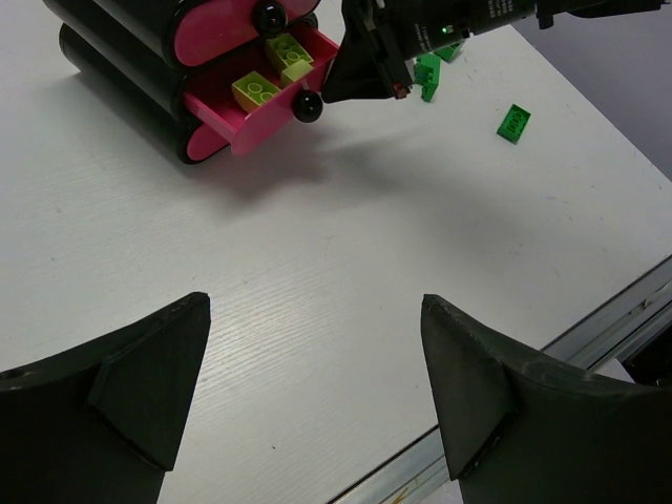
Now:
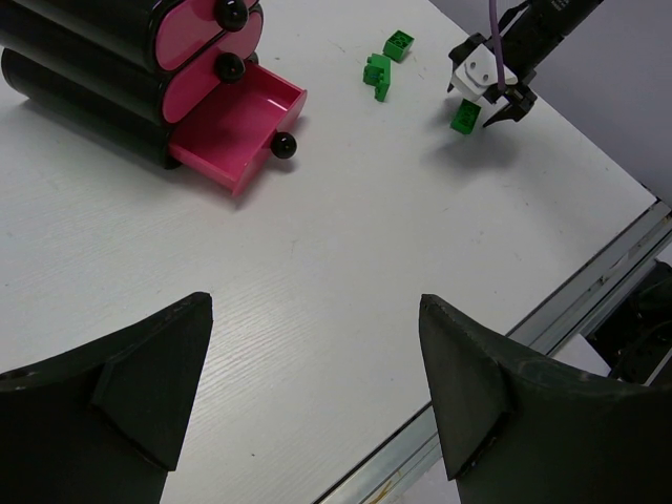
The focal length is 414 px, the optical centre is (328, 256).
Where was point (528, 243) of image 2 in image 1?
[568, 259]
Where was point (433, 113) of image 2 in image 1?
[479, 118]
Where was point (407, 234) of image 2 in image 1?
[444, 240]
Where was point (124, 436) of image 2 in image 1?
on the gripper
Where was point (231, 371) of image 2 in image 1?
[258, 362]
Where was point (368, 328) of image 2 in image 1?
[396, 332]
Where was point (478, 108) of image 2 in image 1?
[527, 115]
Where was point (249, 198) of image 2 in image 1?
[288, 192]
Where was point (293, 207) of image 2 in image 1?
[331, 204]
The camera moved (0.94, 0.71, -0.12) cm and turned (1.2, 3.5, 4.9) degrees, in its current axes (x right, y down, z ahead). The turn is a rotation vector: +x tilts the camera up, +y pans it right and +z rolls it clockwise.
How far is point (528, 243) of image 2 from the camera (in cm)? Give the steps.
In image 1: (568, 259)
Lens distortion: small
With the camera's turn undone = (568, 259) rotated by (-1.2, -3.5, -4.9) degrees = (535, 249)
Parallax in x = 535 - 528 = 7 px, too small to triangulate
Estimated depth ≈ 52.4 cm
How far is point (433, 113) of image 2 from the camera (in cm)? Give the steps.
In image 1: (479, 118)
Lens distortion: small
With the camera's turn undone = (479, 118) rotated by (-1.2, -3.5, -4.9) degrees = (438, 119)
Parallax in y = 119 - 113 = 6 px, too small to triangulate
Estimated depth ≈ 61.3 cm
